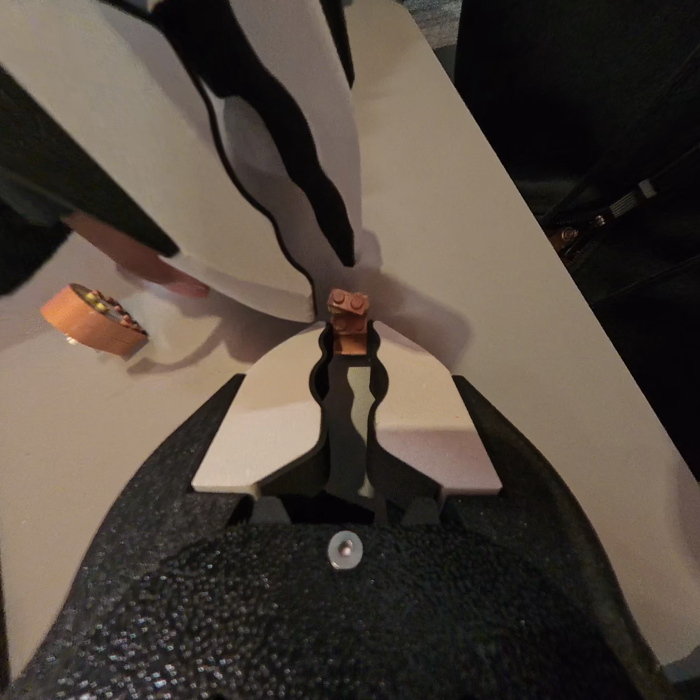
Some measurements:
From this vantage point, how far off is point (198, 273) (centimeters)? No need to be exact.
approximately 8 cm
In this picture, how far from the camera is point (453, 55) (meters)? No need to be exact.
approximately 0.33 m
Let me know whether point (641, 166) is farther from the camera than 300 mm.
no
